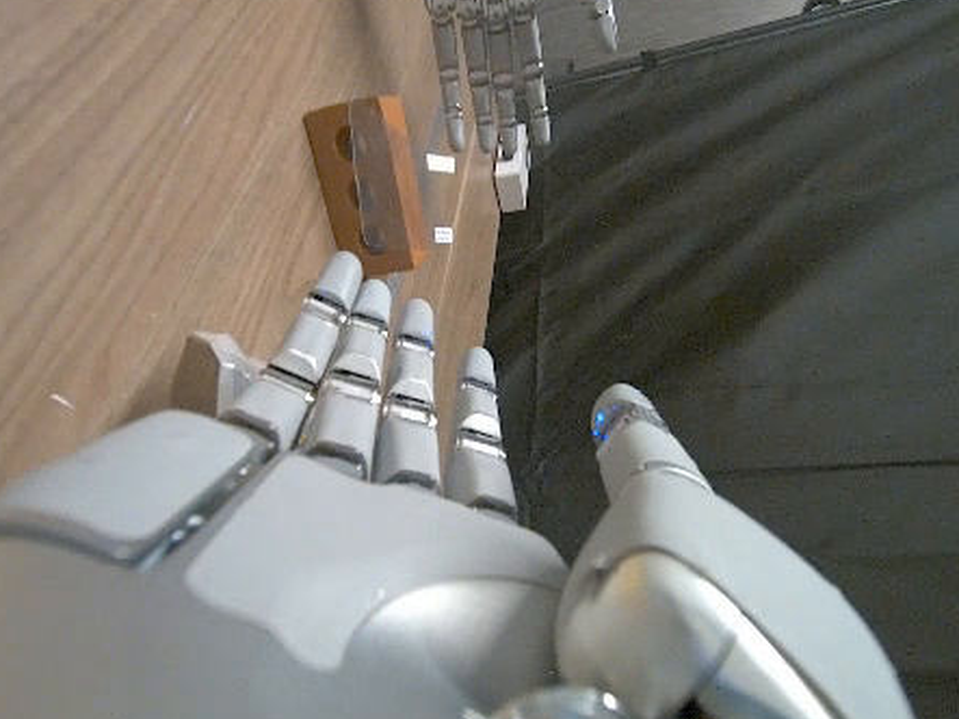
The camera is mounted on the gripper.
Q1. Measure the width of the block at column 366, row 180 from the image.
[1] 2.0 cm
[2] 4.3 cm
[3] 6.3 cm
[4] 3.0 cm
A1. 3

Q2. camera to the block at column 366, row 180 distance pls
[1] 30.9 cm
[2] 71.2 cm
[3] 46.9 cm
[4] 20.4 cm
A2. 1

